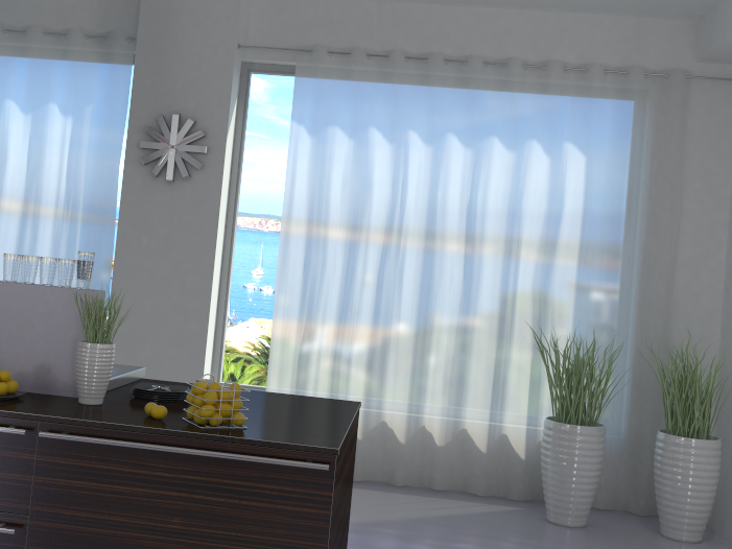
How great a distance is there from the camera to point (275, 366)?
675 cm

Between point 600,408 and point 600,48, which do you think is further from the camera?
point 600,48

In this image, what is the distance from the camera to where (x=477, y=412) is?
6637mm

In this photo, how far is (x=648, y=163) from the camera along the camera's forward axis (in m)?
6.63

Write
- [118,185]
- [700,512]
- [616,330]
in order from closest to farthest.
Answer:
[700,512]
[616,330]
[118,185]

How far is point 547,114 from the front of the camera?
6599mm

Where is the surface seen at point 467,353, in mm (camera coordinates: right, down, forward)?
(720, 560, 6684)

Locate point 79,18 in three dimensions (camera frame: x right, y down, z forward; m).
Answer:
(-2.18, -1.96, 6.91)

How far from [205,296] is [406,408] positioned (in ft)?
5.42

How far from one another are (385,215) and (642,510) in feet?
8.84

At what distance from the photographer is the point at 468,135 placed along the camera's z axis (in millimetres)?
6624

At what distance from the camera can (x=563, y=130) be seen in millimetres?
6646

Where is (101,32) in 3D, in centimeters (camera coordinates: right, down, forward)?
(-200, -183, 686)

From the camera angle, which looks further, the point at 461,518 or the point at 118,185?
the point at 118,185

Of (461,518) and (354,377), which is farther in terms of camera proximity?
(354,377)

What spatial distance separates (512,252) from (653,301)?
1019 millimetres

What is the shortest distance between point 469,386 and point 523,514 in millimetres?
948

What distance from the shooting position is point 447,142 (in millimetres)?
6699

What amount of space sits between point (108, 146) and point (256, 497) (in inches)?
165

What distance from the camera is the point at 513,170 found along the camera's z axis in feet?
21.7

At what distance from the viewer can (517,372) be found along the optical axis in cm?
663

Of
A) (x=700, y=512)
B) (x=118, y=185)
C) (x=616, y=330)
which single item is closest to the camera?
(x=700, y=512)

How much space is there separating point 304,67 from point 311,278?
1.55 metres
